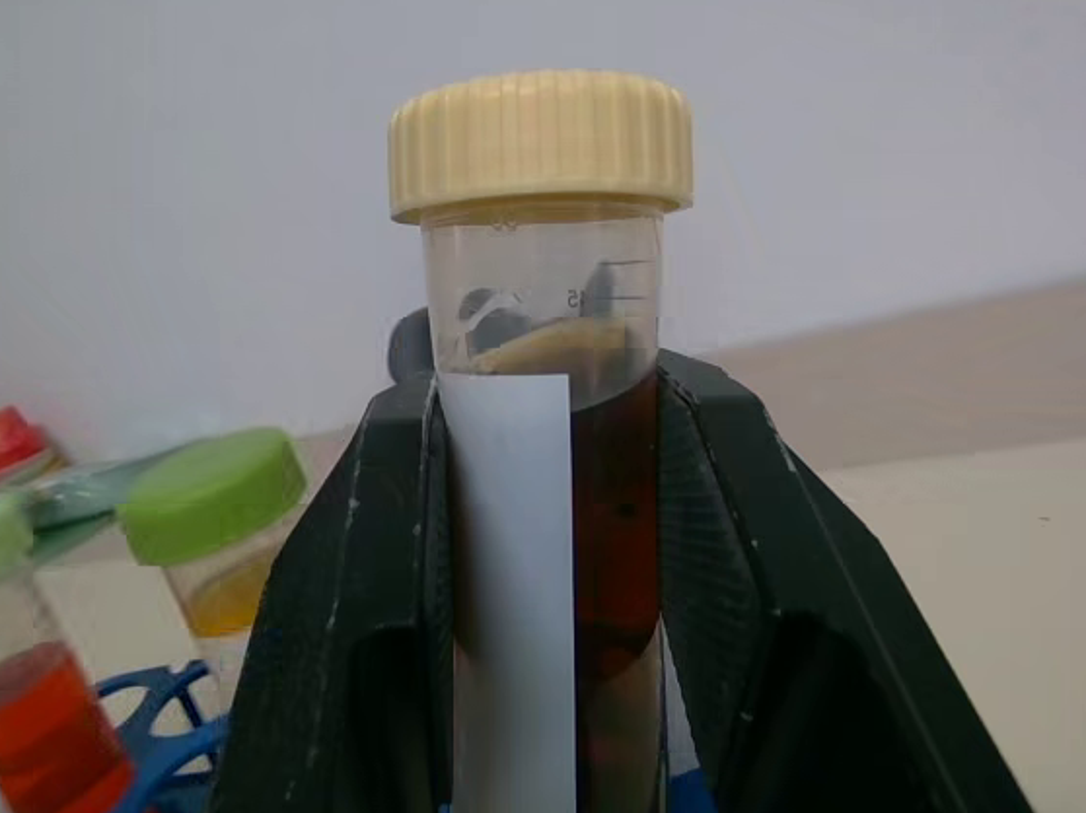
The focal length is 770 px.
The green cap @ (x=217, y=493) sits 14.3 cm from the camera.
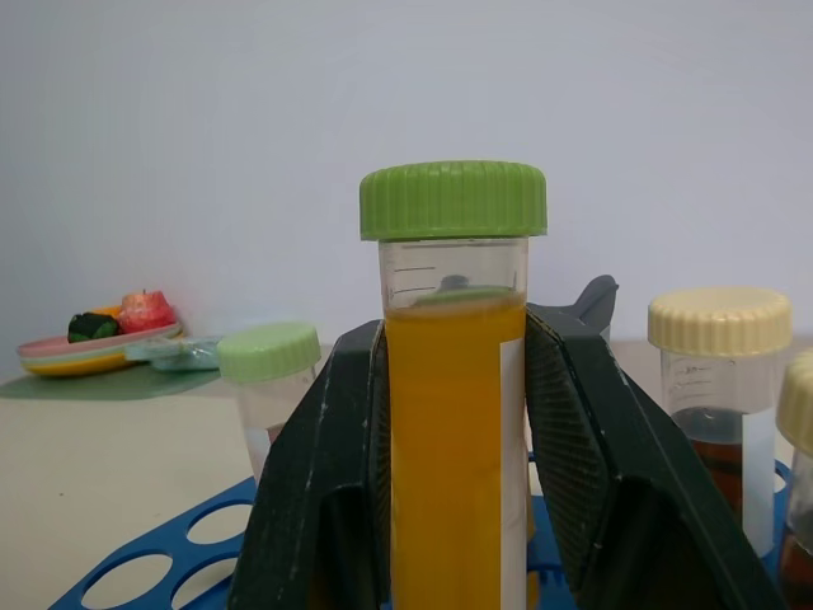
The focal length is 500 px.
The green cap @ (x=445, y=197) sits 7.7 cm from the camera.
